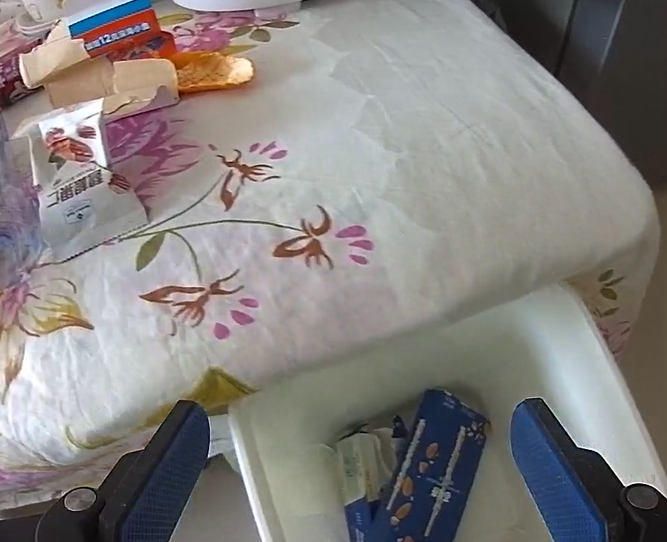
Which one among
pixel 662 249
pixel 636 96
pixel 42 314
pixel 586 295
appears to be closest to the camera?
pixel 42 314

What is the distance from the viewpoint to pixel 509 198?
9.48 inches

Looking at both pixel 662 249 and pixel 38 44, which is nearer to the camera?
pixel 38 44

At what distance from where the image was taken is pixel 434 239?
231 mm

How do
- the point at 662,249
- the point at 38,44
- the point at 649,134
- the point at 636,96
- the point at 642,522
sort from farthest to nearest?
the point at 662,249 > the point at 649,134 > the point at 636,96 > the point at 38,44 > the point at 642,522

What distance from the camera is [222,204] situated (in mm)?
256

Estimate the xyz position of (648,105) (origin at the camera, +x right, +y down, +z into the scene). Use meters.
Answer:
(0.363, -0.198, 0.414)

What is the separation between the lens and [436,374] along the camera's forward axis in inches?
16.34

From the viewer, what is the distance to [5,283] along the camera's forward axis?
249mm

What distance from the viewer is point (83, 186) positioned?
243 mm

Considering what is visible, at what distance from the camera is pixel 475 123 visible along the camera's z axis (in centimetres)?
27.4

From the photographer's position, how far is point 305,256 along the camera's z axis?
9.17 inches

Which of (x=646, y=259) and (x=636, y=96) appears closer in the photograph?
(x=646, y=259)

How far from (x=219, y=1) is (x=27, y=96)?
21.6cm

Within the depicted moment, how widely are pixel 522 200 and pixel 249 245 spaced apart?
0.500ft

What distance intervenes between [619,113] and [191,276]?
477 mm

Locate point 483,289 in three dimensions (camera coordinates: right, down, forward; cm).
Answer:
(7.3, 0.9, 21.6)

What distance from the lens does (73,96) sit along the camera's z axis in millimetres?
322

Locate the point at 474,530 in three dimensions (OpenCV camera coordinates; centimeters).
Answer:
(14.0, 26.3, 39.4)

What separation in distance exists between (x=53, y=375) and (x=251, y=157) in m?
0.173

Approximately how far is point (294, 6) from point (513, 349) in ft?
1.162

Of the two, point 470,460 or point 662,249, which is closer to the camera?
point 470,460

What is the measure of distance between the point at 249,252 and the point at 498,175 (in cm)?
14.7
